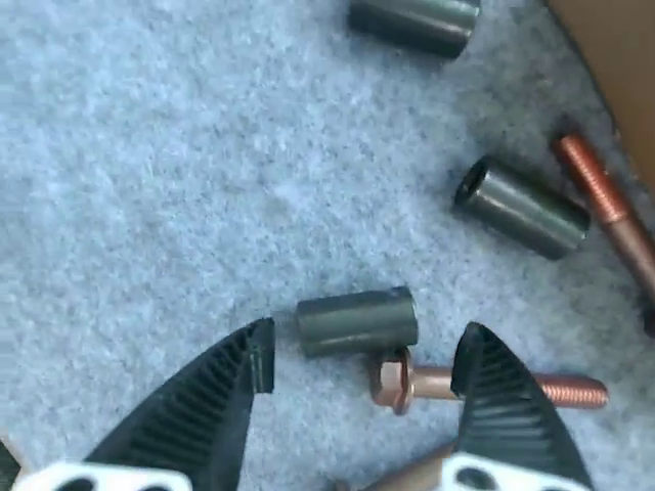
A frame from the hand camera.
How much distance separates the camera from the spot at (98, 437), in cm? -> 14.7
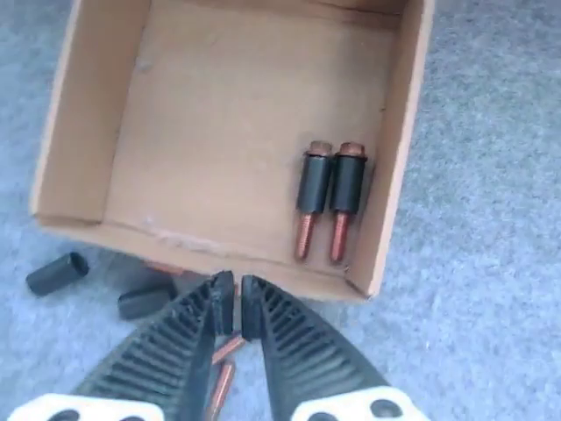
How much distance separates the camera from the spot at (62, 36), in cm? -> 30.3
